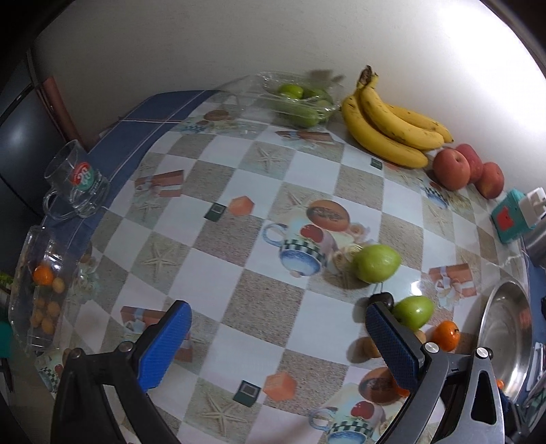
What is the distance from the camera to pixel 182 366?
16.7cm

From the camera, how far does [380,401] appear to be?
0.485ft

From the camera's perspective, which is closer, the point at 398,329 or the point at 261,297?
the point at 398,329

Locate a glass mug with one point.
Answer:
(76,181)

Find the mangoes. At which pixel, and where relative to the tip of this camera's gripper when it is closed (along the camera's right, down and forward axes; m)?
[375,262], offset (0.094, -0.014, 0.052)

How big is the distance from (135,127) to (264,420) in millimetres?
583

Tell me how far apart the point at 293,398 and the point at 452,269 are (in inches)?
9.92

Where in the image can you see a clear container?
(40, 293)

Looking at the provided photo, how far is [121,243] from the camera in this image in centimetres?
22.7

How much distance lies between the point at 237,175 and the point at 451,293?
0.327 metres

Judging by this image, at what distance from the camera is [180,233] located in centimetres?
23.3

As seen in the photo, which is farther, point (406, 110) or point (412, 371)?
point (406, 110)

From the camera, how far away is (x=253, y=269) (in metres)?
0.215

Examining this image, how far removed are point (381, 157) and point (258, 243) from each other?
242mm

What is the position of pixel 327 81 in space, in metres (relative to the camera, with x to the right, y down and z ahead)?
(0.104, -0.322, 0.328)

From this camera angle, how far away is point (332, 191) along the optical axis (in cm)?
25.6

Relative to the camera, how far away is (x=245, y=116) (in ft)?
1.107

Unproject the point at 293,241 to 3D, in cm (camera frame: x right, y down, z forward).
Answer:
(1.9, 0.2, 22.8)

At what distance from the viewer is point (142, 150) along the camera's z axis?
1.019 feet

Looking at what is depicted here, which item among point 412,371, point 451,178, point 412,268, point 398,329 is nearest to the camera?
point 412,371
